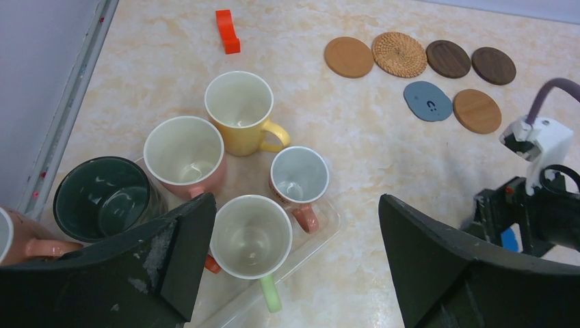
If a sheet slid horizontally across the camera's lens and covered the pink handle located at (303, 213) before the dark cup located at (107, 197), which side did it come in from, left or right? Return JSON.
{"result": "right"}

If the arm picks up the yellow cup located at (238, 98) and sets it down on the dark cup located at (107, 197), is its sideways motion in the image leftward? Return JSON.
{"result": "yes"}

